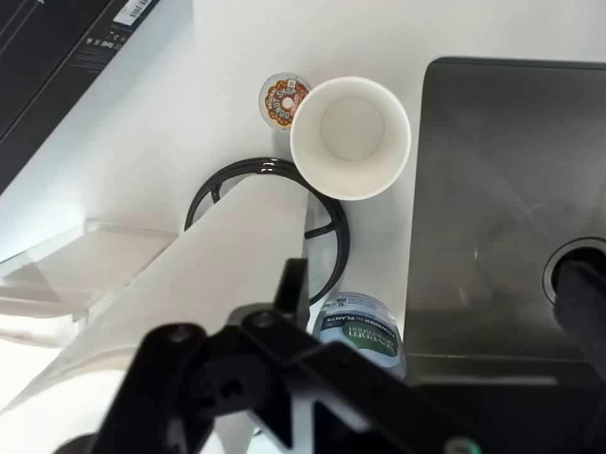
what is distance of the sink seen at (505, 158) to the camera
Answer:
Close to 60.9 cm.
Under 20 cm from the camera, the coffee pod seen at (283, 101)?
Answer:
Nope.
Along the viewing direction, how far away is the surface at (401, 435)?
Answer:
Estimated at 7.0 cm.
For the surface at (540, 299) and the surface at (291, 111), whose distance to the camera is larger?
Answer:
The surface at (540, 299) is further away.
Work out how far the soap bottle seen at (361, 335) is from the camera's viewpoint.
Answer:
Somewhere near 40.3 cm.
